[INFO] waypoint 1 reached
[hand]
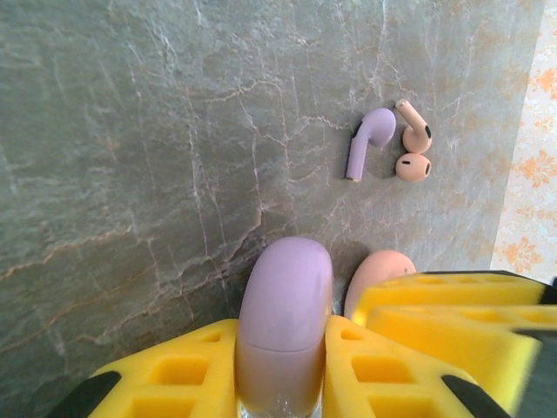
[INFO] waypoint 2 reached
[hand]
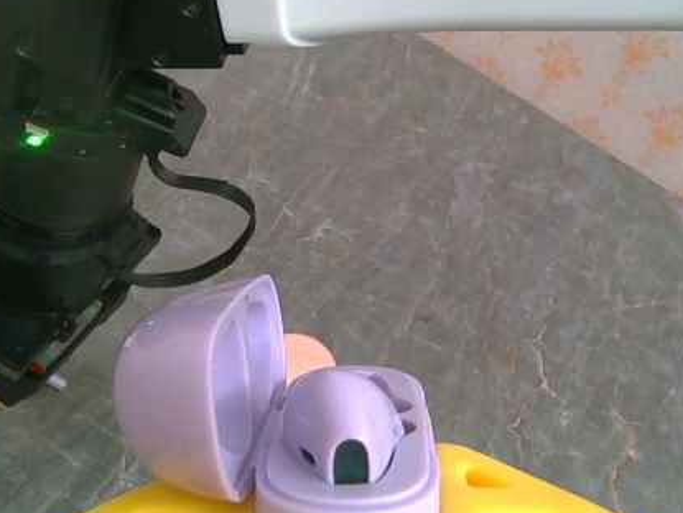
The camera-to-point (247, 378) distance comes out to 8.0cm.
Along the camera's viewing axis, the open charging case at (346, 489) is 6.4cm out.
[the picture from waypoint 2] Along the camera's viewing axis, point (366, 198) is 52.3cm out.
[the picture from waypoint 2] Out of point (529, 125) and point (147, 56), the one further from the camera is point (529, 125).
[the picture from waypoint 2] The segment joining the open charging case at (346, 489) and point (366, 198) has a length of 46.5cm.
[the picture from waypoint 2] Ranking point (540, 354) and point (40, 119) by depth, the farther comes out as point (540, 354).
